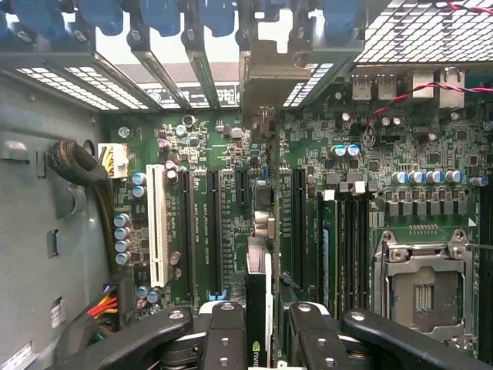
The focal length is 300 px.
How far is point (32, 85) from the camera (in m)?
0.142
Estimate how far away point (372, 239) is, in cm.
22.7
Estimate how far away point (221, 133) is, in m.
0.223
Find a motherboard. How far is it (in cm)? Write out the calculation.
Location: (360, 200)
Endpoints: (115, 223), (481, 215)
Size in pixels = sqrt((481 - 115)^2 + (223 - 215)^2) = 366 px
Physical size: about 27.2 cm
Distance = focal length * physical size / size in pixels = 300 * 27.2 / 366 = 22.3 cm
